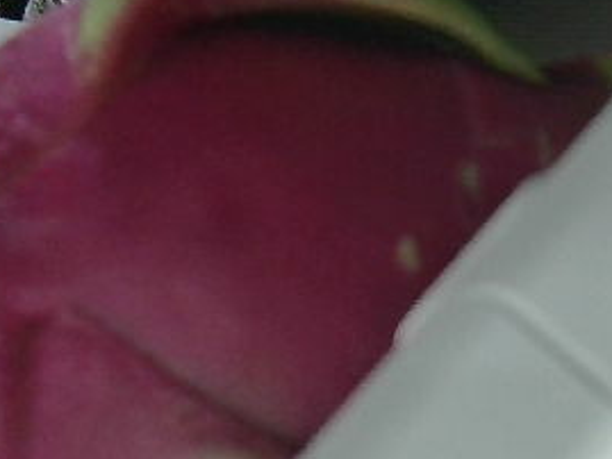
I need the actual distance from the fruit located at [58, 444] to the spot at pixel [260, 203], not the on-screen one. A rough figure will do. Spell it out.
Three centimetres

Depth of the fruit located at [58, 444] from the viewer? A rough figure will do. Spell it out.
Nine centimetres

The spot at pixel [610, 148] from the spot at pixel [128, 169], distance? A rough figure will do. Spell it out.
Four centimetres

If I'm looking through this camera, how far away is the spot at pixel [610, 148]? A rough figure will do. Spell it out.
Seven centimetres

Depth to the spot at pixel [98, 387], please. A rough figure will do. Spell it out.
Nine centimetres

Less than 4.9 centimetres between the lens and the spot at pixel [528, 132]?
No

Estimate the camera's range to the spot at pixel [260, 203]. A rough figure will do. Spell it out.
Nine centimetres

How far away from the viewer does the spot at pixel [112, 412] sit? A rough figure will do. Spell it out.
Nine centimetres

